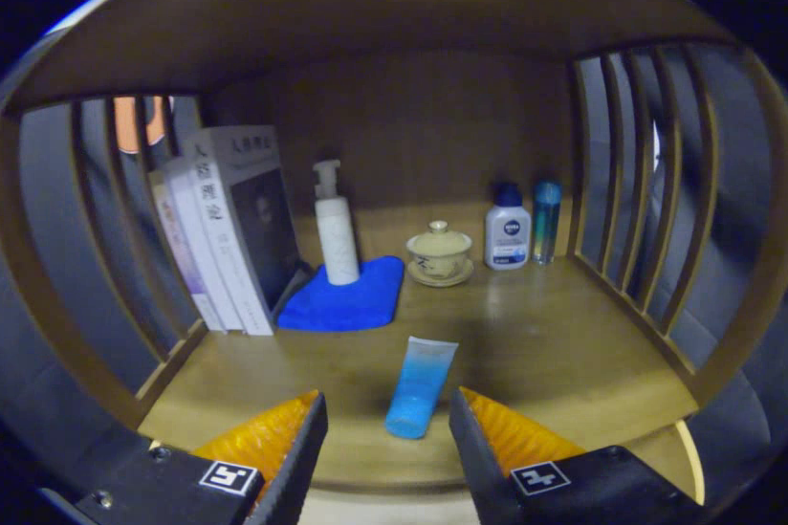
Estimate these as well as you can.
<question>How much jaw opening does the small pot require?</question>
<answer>Around 0.068 meters, I'd say.</answer>
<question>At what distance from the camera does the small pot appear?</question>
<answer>The depth is 0.369 meters.</answer>
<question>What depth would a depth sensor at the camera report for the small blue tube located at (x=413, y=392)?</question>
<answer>0.196 meters or so.</answer>
